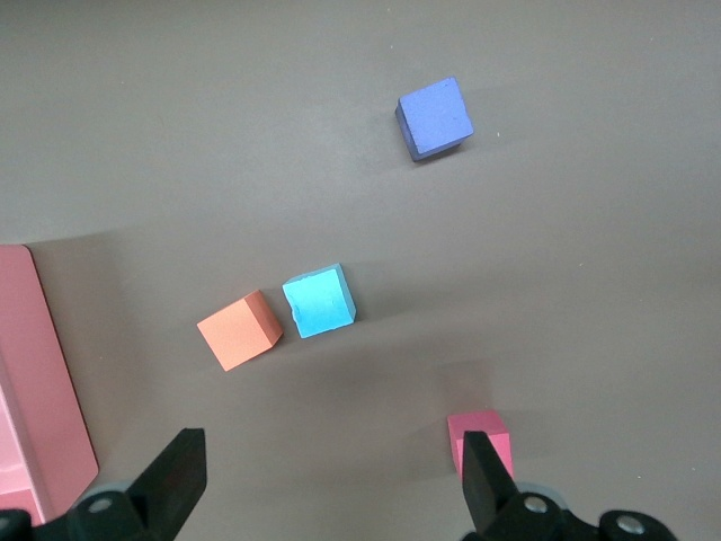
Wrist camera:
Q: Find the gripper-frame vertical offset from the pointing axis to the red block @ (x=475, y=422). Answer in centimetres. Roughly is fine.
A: Down 14 cm.
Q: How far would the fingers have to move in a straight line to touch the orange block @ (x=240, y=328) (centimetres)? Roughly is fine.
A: About 32 cm.
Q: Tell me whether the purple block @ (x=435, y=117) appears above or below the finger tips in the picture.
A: Above.
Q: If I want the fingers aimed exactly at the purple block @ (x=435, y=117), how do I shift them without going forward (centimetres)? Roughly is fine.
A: Right 8 cm and up 19 cm.
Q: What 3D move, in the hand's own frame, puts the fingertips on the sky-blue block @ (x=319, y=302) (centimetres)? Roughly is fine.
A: Left 4 cm, up 1 cm and forward 29 cm.
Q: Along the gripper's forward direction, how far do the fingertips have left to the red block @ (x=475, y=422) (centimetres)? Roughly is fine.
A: About 33 cm.
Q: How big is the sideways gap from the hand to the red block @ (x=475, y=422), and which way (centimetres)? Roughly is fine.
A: Right 14 cm.
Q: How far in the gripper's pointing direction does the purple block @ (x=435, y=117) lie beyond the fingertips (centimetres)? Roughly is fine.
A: About 28 cm.
